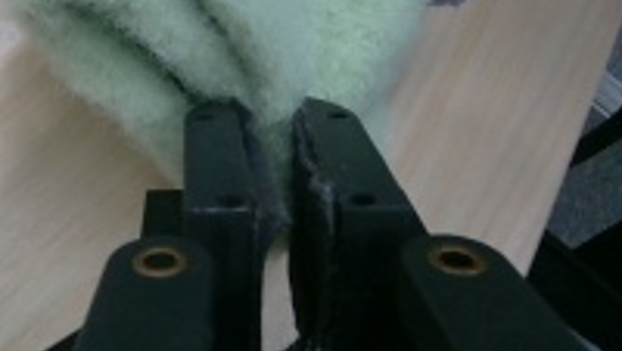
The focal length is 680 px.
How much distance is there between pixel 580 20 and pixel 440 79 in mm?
62

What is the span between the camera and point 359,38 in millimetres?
105

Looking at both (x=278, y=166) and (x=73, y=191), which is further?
(x=73, y=191)

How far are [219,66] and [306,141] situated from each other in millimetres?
15

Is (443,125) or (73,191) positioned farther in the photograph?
(443,125)

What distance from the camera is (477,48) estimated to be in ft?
0.581

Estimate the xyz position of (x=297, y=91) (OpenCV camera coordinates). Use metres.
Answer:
(-0.002, -0.012, 0.094)

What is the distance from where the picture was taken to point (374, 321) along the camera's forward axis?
0.237 feet

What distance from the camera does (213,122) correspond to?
84mm

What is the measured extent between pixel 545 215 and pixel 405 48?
0.238ft

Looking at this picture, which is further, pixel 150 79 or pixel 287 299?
pixel 287 299

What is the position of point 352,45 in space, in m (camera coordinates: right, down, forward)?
(0.006, -0.020, 0.104)

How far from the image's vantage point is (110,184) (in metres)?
0.118

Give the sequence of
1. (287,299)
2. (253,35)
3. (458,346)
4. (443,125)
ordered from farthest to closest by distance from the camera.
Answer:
(443,125) > (287,299) > (253,35) > (458,346)

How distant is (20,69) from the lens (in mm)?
117

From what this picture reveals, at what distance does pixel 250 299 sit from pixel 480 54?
12.5cm

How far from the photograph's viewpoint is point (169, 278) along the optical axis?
0.203ft

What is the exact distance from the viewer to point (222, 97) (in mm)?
89

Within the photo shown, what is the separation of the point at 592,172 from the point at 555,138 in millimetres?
1018

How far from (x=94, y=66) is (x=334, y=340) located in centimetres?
4.7

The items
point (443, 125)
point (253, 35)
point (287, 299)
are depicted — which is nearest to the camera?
point (253, 35)

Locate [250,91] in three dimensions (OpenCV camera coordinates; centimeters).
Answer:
(-0.8, -1.1, 9.1)

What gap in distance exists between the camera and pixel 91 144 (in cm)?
11.9
